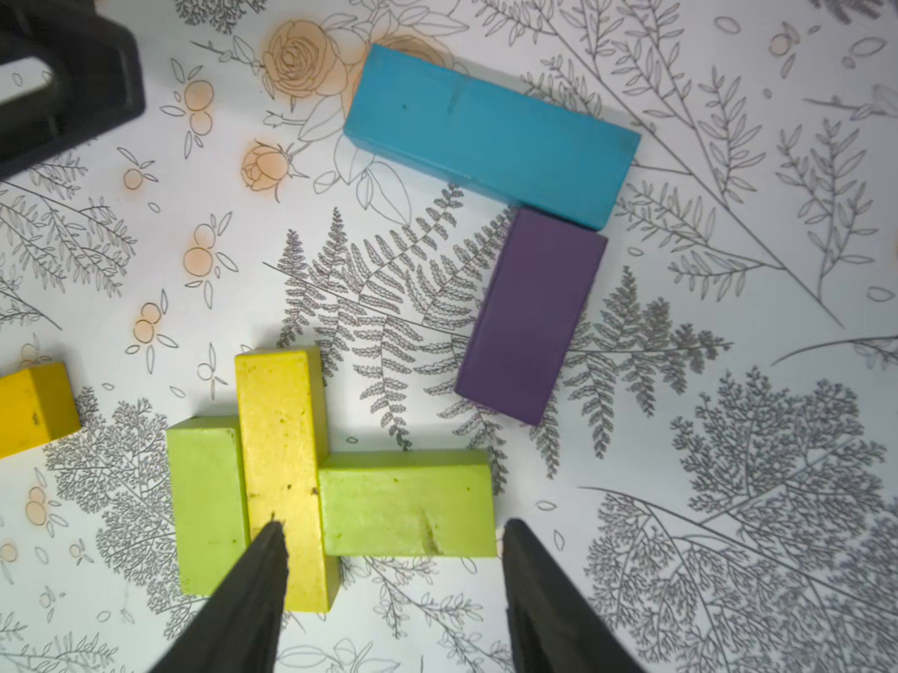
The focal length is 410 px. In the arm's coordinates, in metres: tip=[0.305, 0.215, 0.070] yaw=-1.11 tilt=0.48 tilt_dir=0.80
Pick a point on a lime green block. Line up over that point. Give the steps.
Lime green block: at (405, 502)
Going straight down, the gripper lands at: (413, 466)
Offset right in the image ≈ -0.003 m
Offset up in the image ≈ -0.013 m
Image right, in the arm's axes = (cos(yaw), sin(yaw)) = (cos(-1.11), sin(-1.11)) = (0.445, -0.896)
Image up, in the arm's axes = (-sin(yaw), cos(yaw)) = (0.896, 0.445)
Move = offset right · image right + offset up · image up = -0.003 · (0.445, -0.896) + (-0.013) · (0.896, 0.445) = (-0.013, -0.003) m
Target = tip + move = (0.305, 0.215) + (-0.013, -0.003) = (0.292, 0.212) m
Length of the move = √((-0.013)² + (-0.003)²) = 0.013 m
Lined up before the move (within 0.02 m)? 0.013 < 0.02, so yes
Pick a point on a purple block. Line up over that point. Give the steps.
Purple block: at (548, 263)
Going straight down, the gripper lands at: (413, 466)
Offset right in the image ≈ 0.042 m
Offset up in the image ≈ 0.063 m
Image right, in the arm's axes = (cos(yaw), sin(yaw)) = (cos(-1.11), sin(-1.11)) = (0.445, -0.896)
Image up, in the arm's axes = (-sin(yaw), cos(yaw)) = (0.896, 0.445)
Move = offset right · image right + offset up · image up = 0.042 · (0.445, -0.896) + 0.063 · (0.896, 0.445) = (0.075, -0.010) m
Target = tip + move = (0.305, 0.215) + (0.075, -0.010) = (0.380, 0.205) m
Length of the move = √(0.075² + (-0.010)²) = 0.076 m
Lined up before the move (within 0.02 m)? 0.076 ≥ 0.02, so no
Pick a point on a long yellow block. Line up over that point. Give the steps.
Long yellow block: at (278, 377)
Going straight down, the gripper lands at: (413, 466)
Offset right in the image ≈ -0.048 m
Offset up in the image ≈ 0.026 m
Image right, in the arm's axes = (cos(yaw), sin(yaw)) = (cos(-1.11), sin(-1.11)) = (0.445, -0.896)
Image up, in the arm's axes = (-sin(yaw), cos(yaw)) = (0.896, 0.445)
Move = offset right · image right + offset up · image up = -0.048 · (0.445, -0.896) + 0.026 · (0.896, 0.445) = (0.002, 0.055) m
Target = tip + move = (0.305, 0.215) + (0.002, 0.055) = (0.307, 0.270) m
Length of the move = √(0.002² + 0.055²) = 0.055 m
Lined up before the move (within 0.02 m)? 0.055 ≥ 0.02, so no
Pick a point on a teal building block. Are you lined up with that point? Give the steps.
Teal building block: at (540, 155)
Going straight down, the gripper lands at: (413, 466)
Offset right in the image ≈ 0.039 m
Offset up in the image ≈ 0.094 m
Image right, in the arm's axes = (cos(yaw), sin(yaw)) = (cos(-1.11), sin(-1.11)) = (0.445, -0.896)
Image up, in the arm's axes = (-sin(yaw), cos(yaw)) = (0.896, 0.445)
Move = offset right · image right + offset up · image up = 0.039 · (0.445, -0.896) + 0.094 · (0.896, 0.445) = (0.102, 0.007) m
Target = tip + move = (0.305, 0.215) + (0.102, 0.007) = (0.407, 0.222) m
Length of the move = √(0.102² + 0.007²) = 0.102 m
Lined up (within 0.02 m)? 0.102 ≥ 0.02, so no
